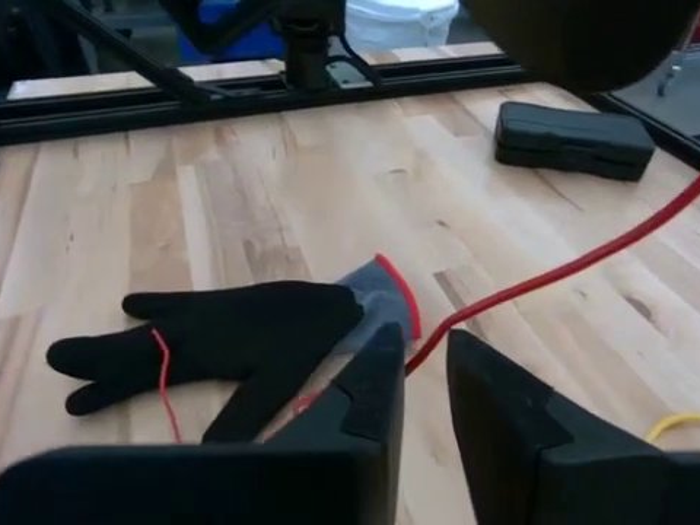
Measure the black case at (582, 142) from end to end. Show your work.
Actual span: about 15.9 cm
Edge pixels: (496, 130), (652, 152)
Span in pixels = sqrt((652 - 496)^2 + (152 - 130)^2) = 158 px
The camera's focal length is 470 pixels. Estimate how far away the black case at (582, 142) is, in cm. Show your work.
Distance = focal length * actual span / span in pixels = 470 * 15.9 / 158 = 47.3 cm
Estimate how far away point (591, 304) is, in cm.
36.0
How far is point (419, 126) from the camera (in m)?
0.573
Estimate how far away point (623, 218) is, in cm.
44.8
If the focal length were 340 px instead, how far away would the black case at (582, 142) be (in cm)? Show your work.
Distance = focal length * actual span / span in pixels = 340 * 15.9 / 158 = 34.2 cm
